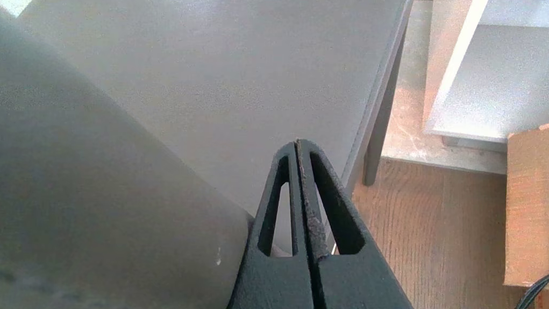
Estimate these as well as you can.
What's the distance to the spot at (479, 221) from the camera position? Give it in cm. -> ~68.8 centimetres.
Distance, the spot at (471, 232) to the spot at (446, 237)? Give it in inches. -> ~1.9 inches.
